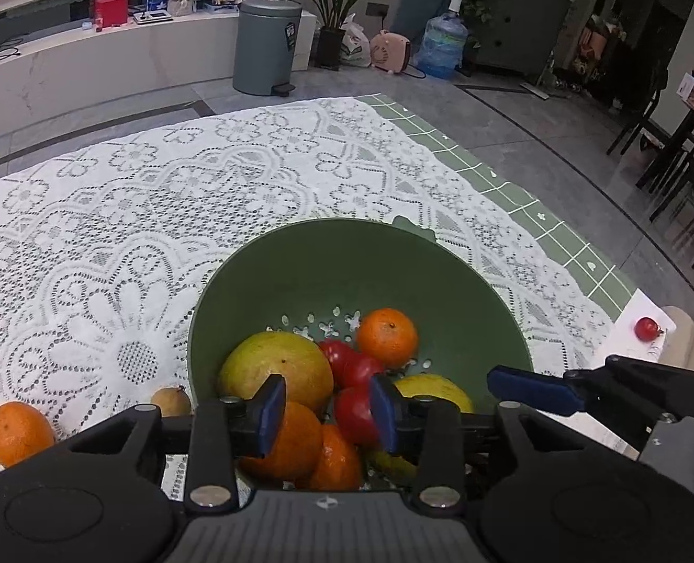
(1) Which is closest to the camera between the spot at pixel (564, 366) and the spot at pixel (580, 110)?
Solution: the spot at pixel (564, 366)
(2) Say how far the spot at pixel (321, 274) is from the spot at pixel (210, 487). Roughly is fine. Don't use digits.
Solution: two hundred nineteen millimetres
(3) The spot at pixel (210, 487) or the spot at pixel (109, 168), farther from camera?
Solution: the spot at pixel (109, 168)
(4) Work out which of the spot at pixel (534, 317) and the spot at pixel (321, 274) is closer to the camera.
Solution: the spot at pixel (321, 274)
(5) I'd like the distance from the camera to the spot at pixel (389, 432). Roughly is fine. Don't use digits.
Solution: one hundred three millimetres
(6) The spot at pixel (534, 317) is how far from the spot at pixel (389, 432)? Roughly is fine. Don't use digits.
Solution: three hundred seven millimetres
